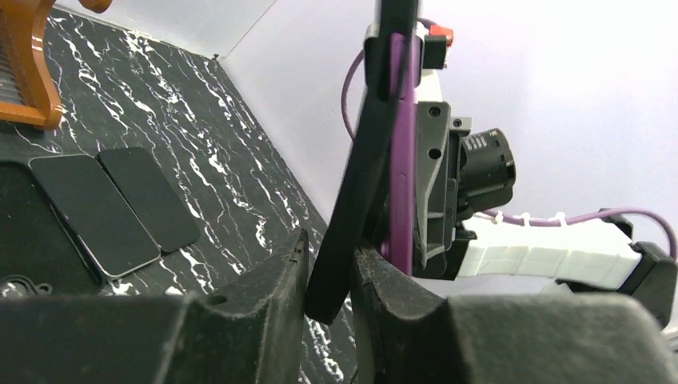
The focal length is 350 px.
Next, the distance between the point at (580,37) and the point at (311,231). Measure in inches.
around 23.9 in

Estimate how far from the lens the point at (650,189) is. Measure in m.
around 0.599 m

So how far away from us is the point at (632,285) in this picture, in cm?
around 35.1 cm

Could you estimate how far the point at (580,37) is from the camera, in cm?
around 60.0 cm

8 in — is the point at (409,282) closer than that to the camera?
yep

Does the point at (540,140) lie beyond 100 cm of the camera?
nope

